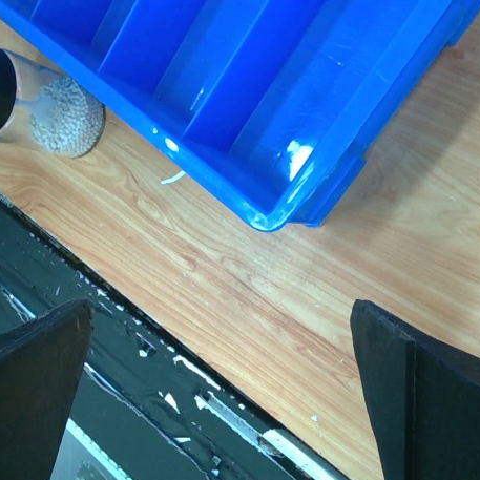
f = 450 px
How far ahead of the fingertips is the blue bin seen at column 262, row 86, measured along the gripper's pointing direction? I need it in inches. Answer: 8.0in
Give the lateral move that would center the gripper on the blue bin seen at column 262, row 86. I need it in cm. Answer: right 2.2cm
